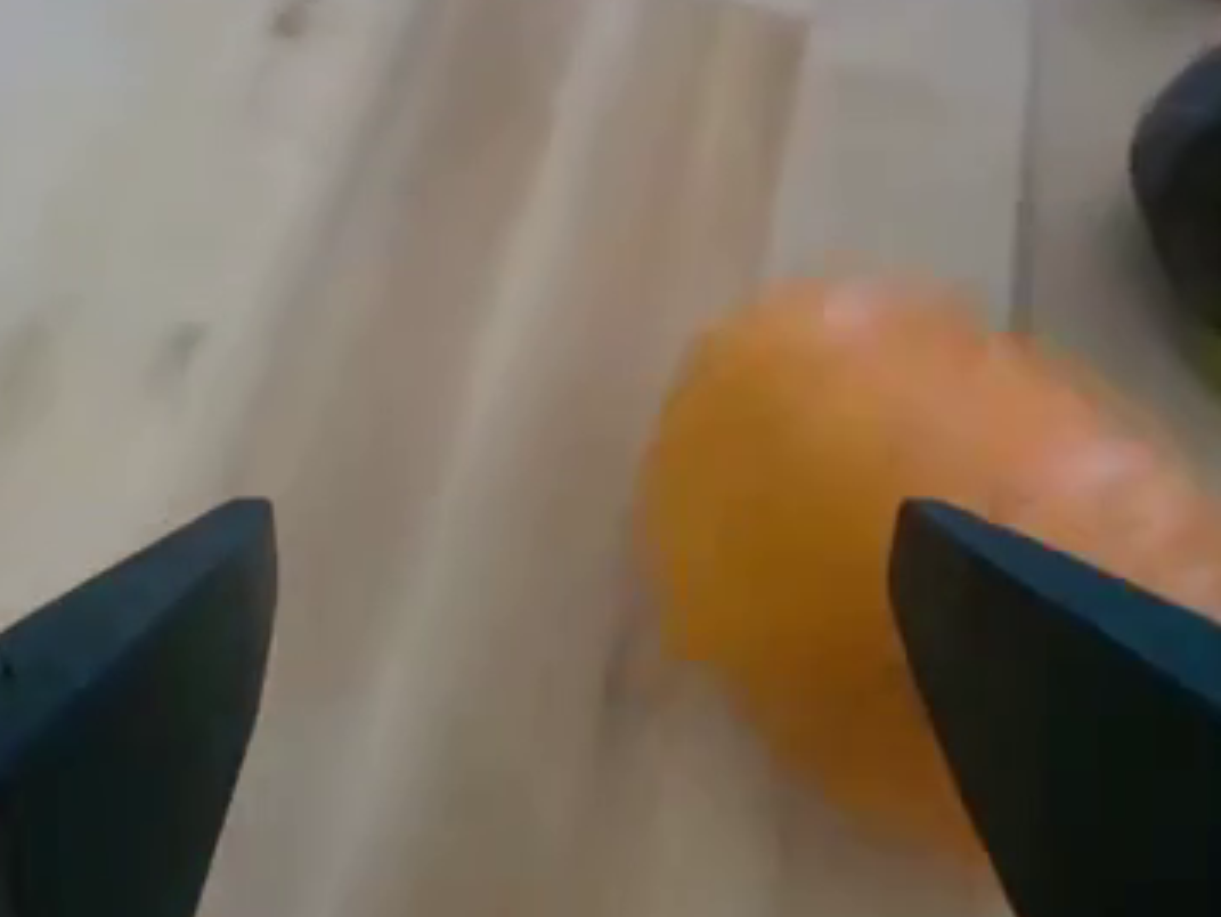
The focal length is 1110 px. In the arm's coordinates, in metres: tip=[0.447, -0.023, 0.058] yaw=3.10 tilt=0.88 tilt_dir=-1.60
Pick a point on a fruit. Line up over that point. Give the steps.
Fruit: pixel (798, 504)
Spot straight below the gripper: (581, 707)
Gap right in the image: about 0.027 m
Gap up in the image: about 0.017 m
Image right, in the arm's axes = (cos(yaw), sin(yaw)) = (cos(3.10), sin(3.10)) = (-0.999, 0.042)
Image up, in the arm's axes = (-sin(yaw), cos(yaw)) = (-0.042, -0.999)
Move = gap right * image right + gap up * image up = 0.027 * (-0.999, 0.042) + 0.017 * (-0.042, -0.999) = (-0.028, -0.016) m
Goal = tip + move = (0.447, -0.023) + (-0.028, -0.016) = (0.419, -0.039) m
Length of the move = sqrt((-0.028)^2 + (-0.016)^2) = 0.032 m
Lined up to begin with (within 0.02 m)? 0.032 >= 0.02, so no
